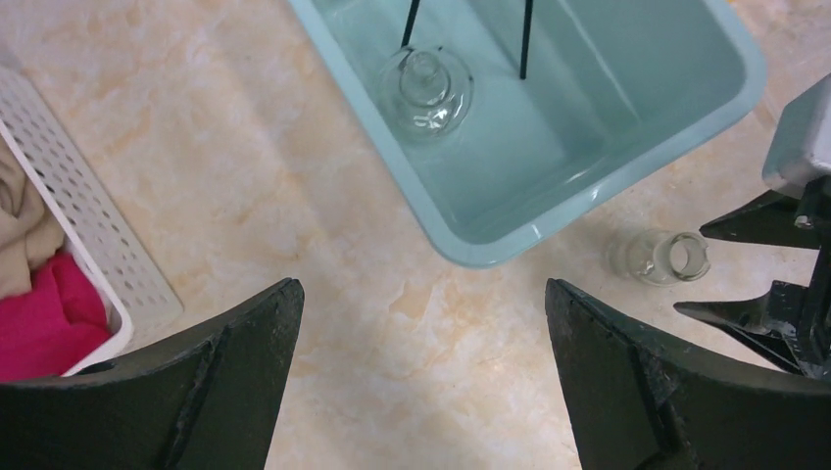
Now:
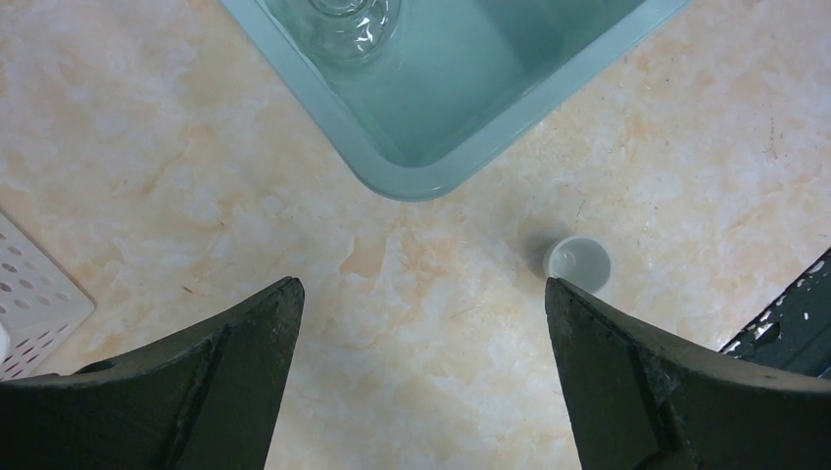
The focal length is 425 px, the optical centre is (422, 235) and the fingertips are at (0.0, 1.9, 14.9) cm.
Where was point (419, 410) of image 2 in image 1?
[441, 442]
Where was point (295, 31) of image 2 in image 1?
[382, 111]
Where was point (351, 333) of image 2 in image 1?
[391, 364]
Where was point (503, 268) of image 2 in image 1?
[529, 326]
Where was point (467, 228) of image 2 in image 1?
[502, 287]
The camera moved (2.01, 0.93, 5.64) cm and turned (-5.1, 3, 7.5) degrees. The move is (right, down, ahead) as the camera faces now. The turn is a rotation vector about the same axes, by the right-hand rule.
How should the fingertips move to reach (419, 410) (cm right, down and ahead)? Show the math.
Same point in image 1: (441, 442)
Lens distortion: small
With the camera's turn undone = (441, 442) rotated by (5.1, -3, -7.5) degrees = (442, 394)
Shift in x = 442 - 419 = 23 px
Pixels from centre = 442 - 422 = 20 px
Depth = (focal length · move right - pixels from centre · move ahead) / shift = (425 · 2.01 - 20 · 5.64) / 23 = (854.25 - 112.8) / 23 = 741.45 / 23 = 32.2 cm
Right of the camera = (x - centre x) · depth / focal length = (419 - 422) · 32.2 / 425 = -0.2 cm
Down from the camera = (y - centre y) · depth / focal length = (410 - 235) · 32.2 / 425 = 13.3 cm
Offset = (right, down, depth) - fingertips = (-0.2, 13.3, 32.2) - (0.0, 1.9, 14.9) = (-0.2, 11.4, 17.3) cm
If I closed now, would that point be between the fingertips? no
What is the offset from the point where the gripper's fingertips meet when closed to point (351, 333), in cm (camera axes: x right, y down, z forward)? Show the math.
Same point in image 1: (391, 364)
Lens distortion: small
With the camera's turn undone = (391, 364) rotated by (5.1, -3, -7.5) degrees = (384, 328)
Shift in x = 384 - 351 = 33 px
Pixels from centre = 384 - 422 = -38 px
Depth = (focal length · move right - pixels from centre · move ahead) / shift = (425 · 2.01 - (-38) · 5.64) / 33 = (854.25 - (-214.32)) / 33 = 1068.57 / 33 = 32.4 cm
Right of the camera = (x - centre x) · depth / focal length = (351 - 422) · 32.4 / 425 = -5.4 cm
Down from the camera = (y - centre y) · depth / focal length = (333 - 235) · 32.4 / 425 = 7.5 cm
Offset = (right, down, depth) - fingertips = (-5.4, 7.5, 32.4) - (0.0, 1.9, 14.9) = (-5.4, 5.6, 17.5) cm
If I closed now, would that point be between the fingertips? no
